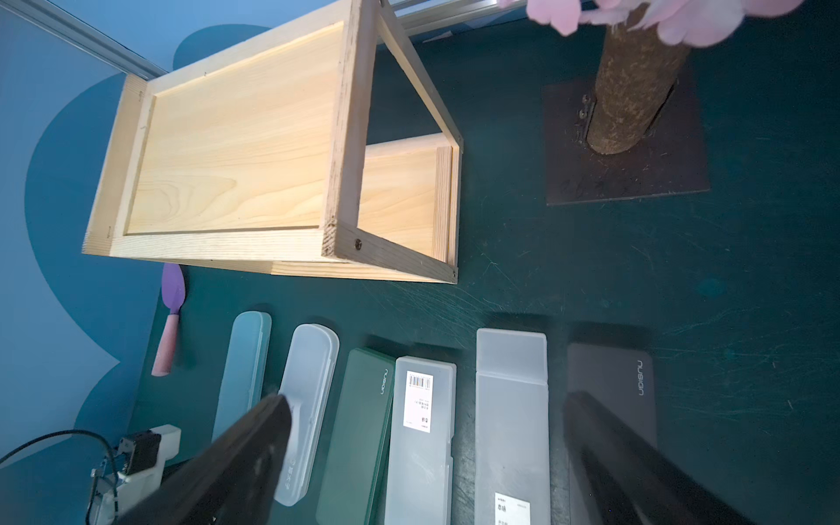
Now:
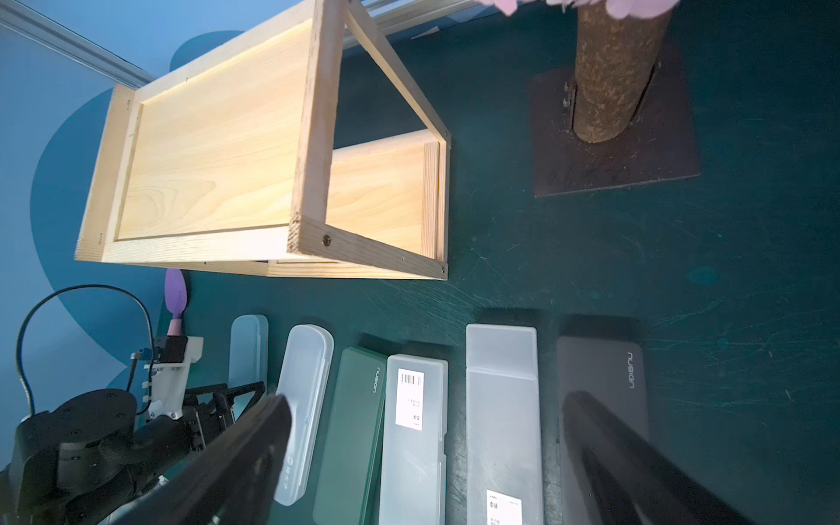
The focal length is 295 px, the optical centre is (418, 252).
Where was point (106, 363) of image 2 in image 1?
[97, 357]
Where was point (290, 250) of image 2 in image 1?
[325, 253]
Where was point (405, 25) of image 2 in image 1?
[422, 28]
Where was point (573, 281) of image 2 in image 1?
[583, 289]
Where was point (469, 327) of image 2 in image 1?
[479, 331]
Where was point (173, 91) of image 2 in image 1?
[189, 85]
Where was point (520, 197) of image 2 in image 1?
[532, 204]
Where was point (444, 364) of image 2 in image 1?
[453, 367]
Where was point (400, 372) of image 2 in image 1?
[409, 374]
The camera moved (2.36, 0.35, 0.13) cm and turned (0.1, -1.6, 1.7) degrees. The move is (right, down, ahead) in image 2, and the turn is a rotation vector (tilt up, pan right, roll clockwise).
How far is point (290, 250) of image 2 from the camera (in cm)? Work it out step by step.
Same point in image 1: (325, 253)
Lens distortion: small
Without the rotation = (325, 253) rotated by (-0.1, 1.6, -1.7) degrees = (334, 256)
Shift in x = 334 - 290 = 44 px
Pixels from centre = 334 - 418 = -84 px
Depth = (focal length * move right - pixels from centre * move ahead) / shift = (295 * 2.36 - (-84) * 0.13) / 44 = (696.2 - (-10.92)) / 44 = 707.12 / 44 = 16.1 cm
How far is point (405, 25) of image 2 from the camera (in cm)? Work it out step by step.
Same point in image 1: (422, 28)
Lens distortion: small, but non-square pixels can throw off triangulation
Depth: about 35.7 cm
